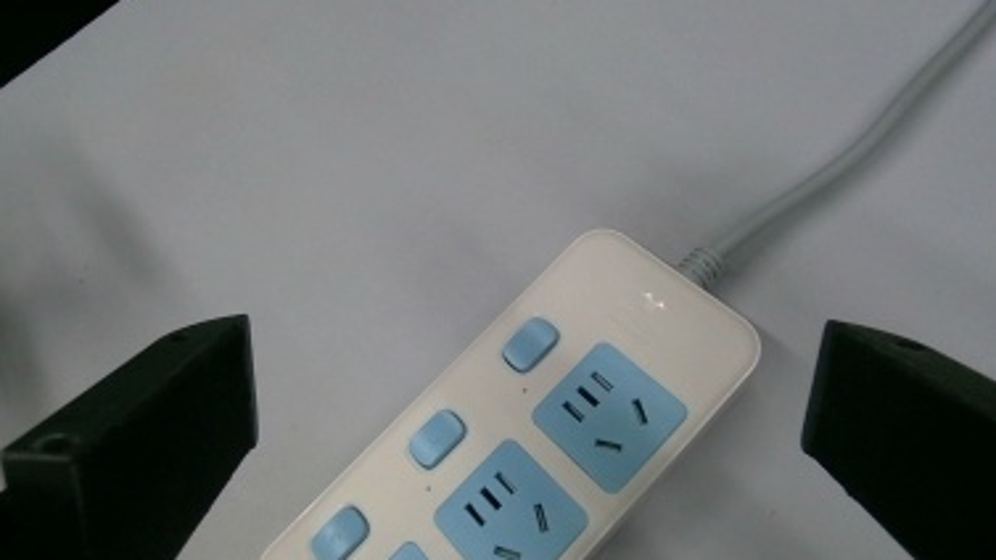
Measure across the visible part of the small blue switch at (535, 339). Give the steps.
Physical size ≈ 1.9 cm
Edges: (510, 365), (551, 324)
Size in pixels = sqrt((551 - 510)^2 + (365 - 324)^2) = 58 px
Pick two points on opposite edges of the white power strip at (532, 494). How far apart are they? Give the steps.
Physical size ≈ 7.0 cm
Edges: (427, 388), (591, 553)
Size in pixels = sqrt((591 - 427)^2 + (553 - 388)^2) = 233 px
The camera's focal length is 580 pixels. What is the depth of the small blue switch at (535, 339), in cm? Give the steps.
Distance from the camera = focal length * physical size / size in pixels = 580 * 1.9 / 58 = 19.0 cm
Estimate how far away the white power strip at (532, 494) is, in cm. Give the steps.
Distance from the camera = focal length * physical size / size in pixels = 580 * 7.0 / 233 = 17.4 cm
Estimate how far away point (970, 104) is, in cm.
21.3
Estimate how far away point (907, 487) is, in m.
0.07
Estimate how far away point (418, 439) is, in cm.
18.2
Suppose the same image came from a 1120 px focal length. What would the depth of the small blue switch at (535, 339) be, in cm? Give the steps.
Distance from the camera = focal length * physical size / size in pixels = 1120 * 1.9 / 58 = 36.7 cm
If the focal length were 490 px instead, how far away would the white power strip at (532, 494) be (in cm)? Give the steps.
Distance from the camera = focal length * physical size / size in pixels = 490 * 7.0 / 233 = 14.7 cm
